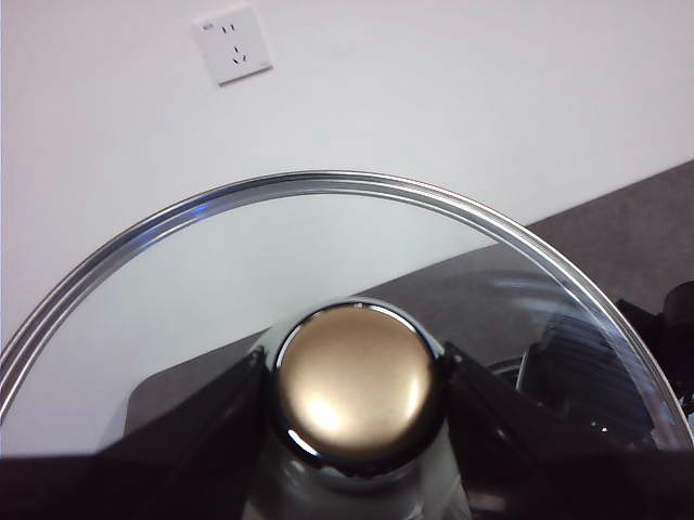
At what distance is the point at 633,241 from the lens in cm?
93.5

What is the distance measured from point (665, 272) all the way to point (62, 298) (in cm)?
93.2

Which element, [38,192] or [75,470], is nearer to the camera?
[75,470]

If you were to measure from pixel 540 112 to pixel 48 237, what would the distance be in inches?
35.49

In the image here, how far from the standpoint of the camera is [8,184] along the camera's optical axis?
77.4cm

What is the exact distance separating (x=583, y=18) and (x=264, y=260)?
27.76 inches

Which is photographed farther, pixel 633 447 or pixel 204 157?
pixel 204 157

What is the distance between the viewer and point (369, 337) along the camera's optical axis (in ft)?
0.37

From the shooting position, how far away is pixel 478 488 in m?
0.10

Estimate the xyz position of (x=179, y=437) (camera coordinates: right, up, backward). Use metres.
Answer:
(-0.030, -0.030, -0.084)

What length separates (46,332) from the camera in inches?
6.66

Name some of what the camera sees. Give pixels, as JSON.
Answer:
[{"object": "glass lid", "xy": [218, 272]}]

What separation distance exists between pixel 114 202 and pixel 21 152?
5.81 inches

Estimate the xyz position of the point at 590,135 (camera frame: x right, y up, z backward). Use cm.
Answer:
(47.3, 25.1, -99.5)

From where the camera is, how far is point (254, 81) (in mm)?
802

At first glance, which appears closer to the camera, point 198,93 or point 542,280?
point 542,280

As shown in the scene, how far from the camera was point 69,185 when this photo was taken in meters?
0.80

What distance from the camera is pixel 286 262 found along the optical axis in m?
0.81
